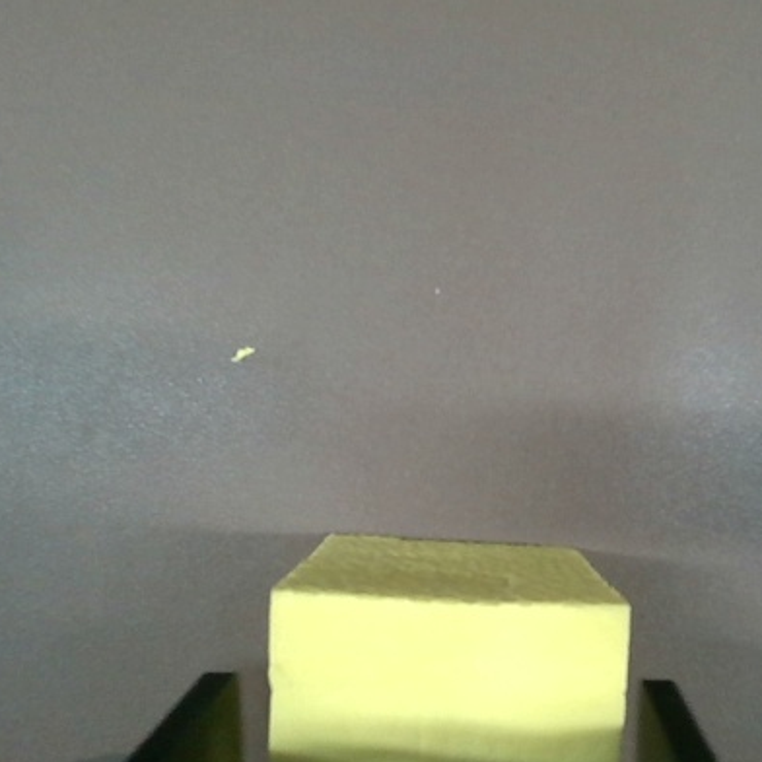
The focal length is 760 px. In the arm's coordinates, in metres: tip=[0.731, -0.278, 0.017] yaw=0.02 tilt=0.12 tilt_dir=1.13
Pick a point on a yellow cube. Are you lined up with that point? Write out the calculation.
Yellow cube: pixel (446, 712)
Spot straight below the gripper: (439, 724)
Error right in the picture ≈ 0.002 m
Error up in the picture ≈ 0.017 m
Picture right, in the arm's axes = (cos(yaw), sin(yaw)) = (cos(0.02), sin(0.02)) = (1.000, 0.020)
Picture up, in the arm's axes = (-sin(yaw), cos(yaw)) = (-0.020, 1.000)
Move = error right · picture right + error up · picture up = 0.002 · (1.000, 0.020) + 0.017 · (-0.020, 1.000) = (0.002, 0.017) m
New position = tip + move = (0.731, -0.278) + (0.002, 0.017) = (0.733, -0.261) m
Length of the move = √(0.002² + 0.017²) = 0.017 m
Lined up (within 0.02 m)? 0.017 < 0.02, so yes
